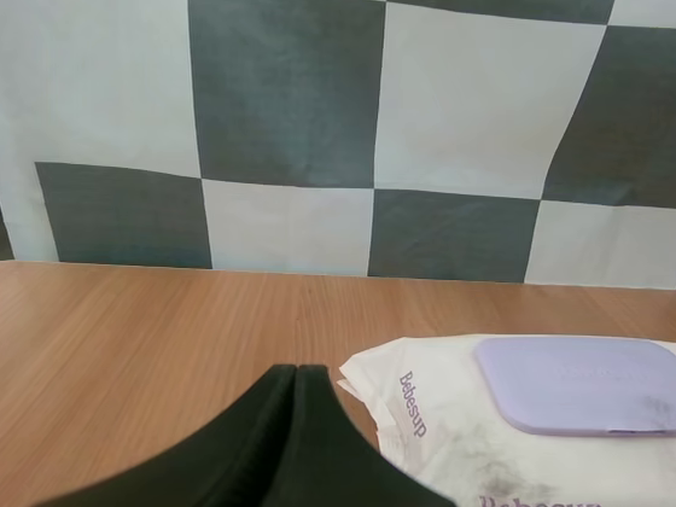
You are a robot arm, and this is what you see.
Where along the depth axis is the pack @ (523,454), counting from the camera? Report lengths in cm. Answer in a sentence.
The z-distance from the camera to the pack @ (523,454) is 19.1 centimeters.
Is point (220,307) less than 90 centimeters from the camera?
yes
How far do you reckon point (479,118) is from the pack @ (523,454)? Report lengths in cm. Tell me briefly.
Straight-line distance, point (479,118) to the pack @ (523,454): 28.4 centimeters.
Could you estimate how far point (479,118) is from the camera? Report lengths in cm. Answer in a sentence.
From where the picture was taken, point (479,118) is about 39.2 centimeters away.
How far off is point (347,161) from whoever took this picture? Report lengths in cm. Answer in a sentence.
Seen from the camera, point (347,161) lies at a depth of 41.7 centimeters.
